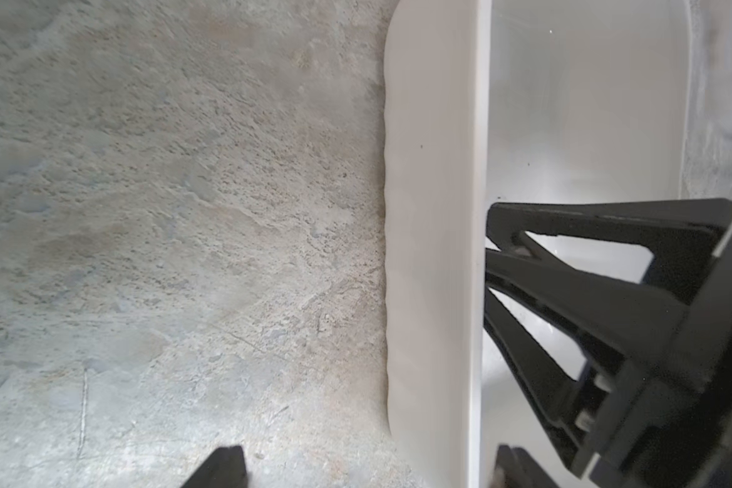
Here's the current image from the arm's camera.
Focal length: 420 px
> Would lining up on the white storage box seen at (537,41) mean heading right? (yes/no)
Yes
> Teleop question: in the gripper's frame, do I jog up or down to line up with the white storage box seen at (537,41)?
Up
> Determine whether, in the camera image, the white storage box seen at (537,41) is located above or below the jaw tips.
Above
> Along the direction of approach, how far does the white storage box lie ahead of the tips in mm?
177 mm
